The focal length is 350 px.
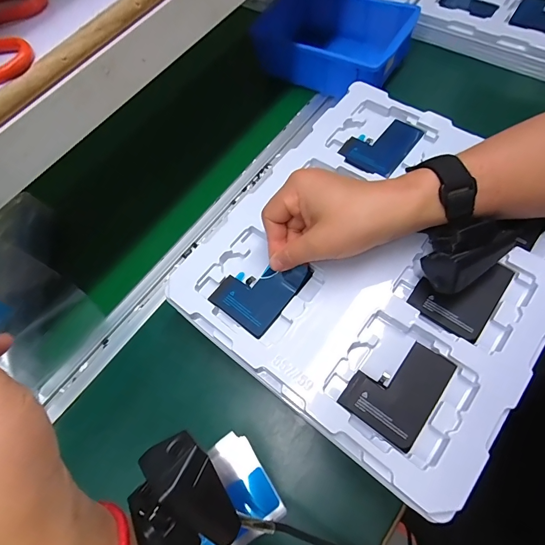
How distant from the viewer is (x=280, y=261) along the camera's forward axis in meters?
0.299

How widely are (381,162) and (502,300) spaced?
0.171m

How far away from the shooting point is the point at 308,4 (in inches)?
20.31

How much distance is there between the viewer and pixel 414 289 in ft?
0.996

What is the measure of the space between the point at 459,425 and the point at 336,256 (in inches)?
5.83

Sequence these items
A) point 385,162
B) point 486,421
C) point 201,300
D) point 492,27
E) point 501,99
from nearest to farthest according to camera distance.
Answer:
point 486,421, point 201,300, point 385,162, point 492,27, point 501,99

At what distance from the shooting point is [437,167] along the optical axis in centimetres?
26.6

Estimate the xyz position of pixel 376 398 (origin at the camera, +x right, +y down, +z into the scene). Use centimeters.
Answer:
(7.9, 9.6, 26.9)

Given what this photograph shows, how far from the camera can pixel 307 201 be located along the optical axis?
268 millimetres

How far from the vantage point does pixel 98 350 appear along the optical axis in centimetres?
38.5

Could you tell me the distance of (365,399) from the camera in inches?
10.62

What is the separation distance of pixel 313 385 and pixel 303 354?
0.024 m

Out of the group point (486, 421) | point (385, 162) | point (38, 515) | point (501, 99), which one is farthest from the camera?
point (501, 99)

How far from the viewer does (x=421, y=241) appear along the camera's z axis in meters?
0.309

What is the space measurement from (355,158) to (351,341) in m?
0.195

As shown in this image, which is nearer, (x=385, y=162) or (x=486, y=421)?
(x=486, y=421)

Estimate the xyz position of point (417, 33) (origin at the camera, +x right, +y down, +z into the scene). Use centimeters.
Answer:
(21.2, -35.1, 51.9)

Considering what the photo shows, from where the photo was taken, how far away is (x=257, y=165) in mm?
467

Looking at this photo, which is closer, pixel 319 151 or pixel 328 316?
pixel 328 316

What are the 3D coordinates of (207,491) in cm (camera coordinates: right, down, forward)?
(-3.5, 11.7, 19.0)

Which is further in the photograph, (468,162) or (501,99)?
(501,99)

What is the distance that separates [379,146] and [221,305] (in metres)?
0.233

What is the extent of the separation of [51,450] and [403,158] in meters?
0.366
